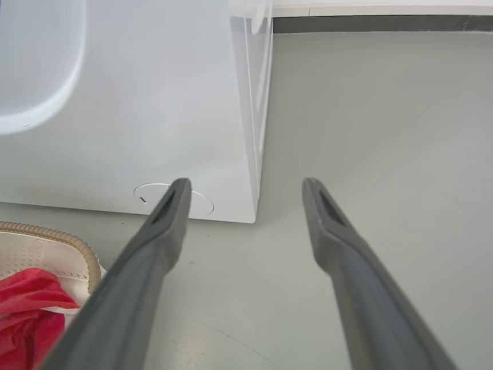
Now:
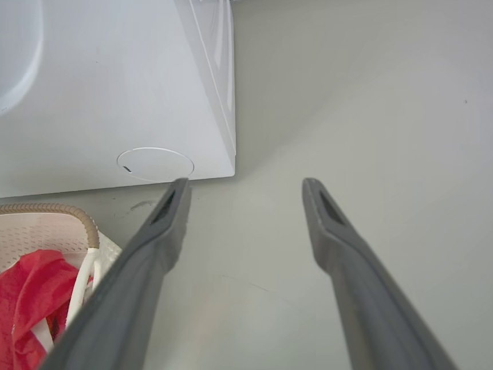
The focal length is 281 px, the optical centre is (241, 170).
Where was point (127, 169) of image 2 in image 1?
[142, 199]
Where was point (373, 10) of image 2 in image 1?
[417, 69]
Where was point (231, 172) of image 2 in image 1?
[252, 219]
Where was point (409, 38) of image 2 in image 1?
[452, 103]
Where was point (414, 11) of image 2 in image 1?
[459, 76]
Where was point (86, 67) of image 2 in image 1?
[122, 97]
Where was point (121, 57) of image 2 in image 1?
[162, 93]
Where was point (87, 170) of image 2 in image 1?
[100, 193]
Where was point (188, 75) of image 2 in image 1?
[229, 121]
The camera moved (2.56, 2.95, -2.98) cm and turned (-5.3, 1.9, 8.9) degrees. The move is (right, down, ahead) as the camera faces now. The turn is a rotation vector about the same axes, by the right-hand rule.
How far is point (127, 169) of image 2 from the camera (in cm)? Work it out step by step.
Same point in image 1: (142, 199)
Lens distortion: small
With the camera's turn undone = (142, 199) rotated by (5.3, -1.9, -8.9) degrees = (136, 189)
Shift in y = 189 − 169 = 20 px
Pixels from centre = 189 − 170 = 19 px
Depth = (focal length × move down − pixels from centre × move ahead) / shift = (281 × 2.95 − 19 × (-2.98)) / 20 = (828.95 − (-56.62)) / 20 = 885.57 / 20 = 44.3 cm
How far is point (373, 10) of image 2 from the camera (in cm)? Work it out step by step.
Same point in image 1: (417, 69)
Lens distortion: small
With the camera's turn undone = (417, 69) rotated by (5.3, -1.9, -8.9) degrees = (391, 15)
Shift in x = 391 − 373 = 18 px
Pixels from centre = 391 − 241 = 150 px
Depth = (focal length × move right − pixels from centre × move ahead) / shift = (281 × 2.56 − 150 × (-2.98)) / 18 = (719.36 − (-447)) / 18 = 1166.36 / 18 = 64.8 cm
